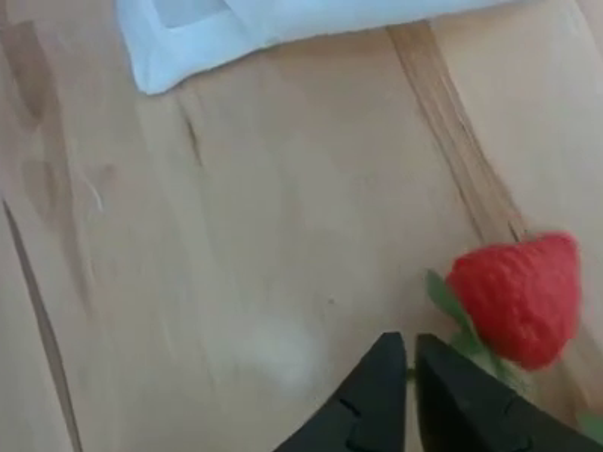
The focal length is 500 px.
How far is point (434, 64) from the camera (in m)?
0.139
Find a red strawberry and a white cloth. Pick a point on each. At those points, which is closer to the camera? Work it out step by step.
Red strawberry: pixel (513, 280), depth ≈ 11.3 cm
White cloth: pixel (186, 35), depth ≈ 13.5 cm
Depths: 11.3 < 13.5
Closer to the camera: red strawberry
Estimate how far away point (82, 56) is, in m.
0.140
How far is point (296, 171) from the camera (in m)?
0.136
